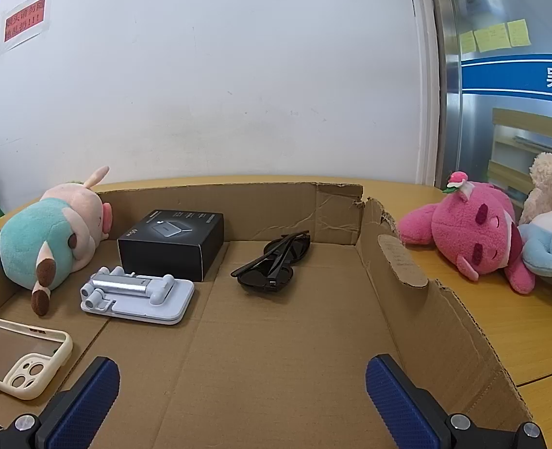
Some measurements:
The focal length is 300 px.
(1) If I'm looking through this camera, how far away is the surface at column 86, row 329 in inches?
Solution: 8.4 in
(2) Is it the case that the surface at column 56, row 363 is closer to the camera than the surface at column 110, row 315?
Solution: yes
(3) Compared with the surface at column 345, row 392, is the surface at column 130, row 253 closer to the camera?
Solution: no
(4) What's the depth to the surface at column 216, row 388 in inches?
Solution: 6.7 in
